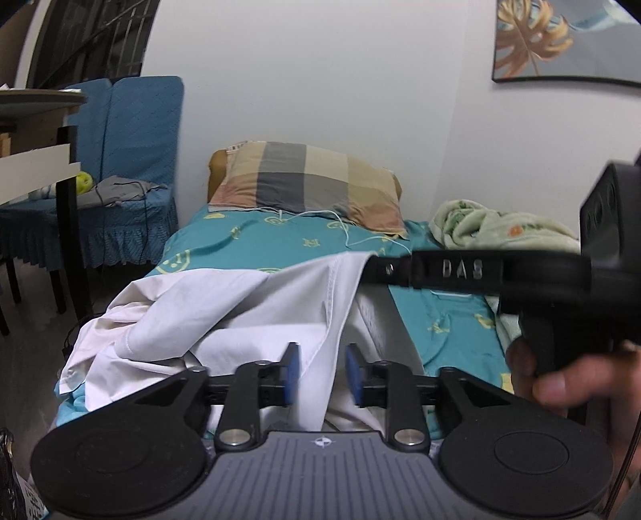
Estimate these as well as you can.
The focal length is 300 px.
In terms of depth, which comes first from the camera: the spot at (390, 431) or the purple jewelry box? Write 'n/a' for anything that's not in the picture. n/a
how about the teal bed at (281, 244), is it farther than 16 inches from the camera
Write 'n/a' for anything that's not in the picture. Yes.
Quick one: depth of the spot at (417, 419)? Estimated at 2.7 inches.
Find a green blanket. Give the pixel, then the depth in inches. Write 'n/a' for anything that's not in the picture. (497, 228), 26.1 inches
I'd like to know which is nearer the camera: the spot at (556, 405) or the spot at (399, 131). the spot at (556, 405)
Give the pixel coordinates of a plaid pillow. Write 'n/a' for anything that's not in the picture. (309, 184)
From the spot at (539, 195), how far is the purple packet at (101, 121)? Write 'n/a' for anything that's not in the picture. n/a
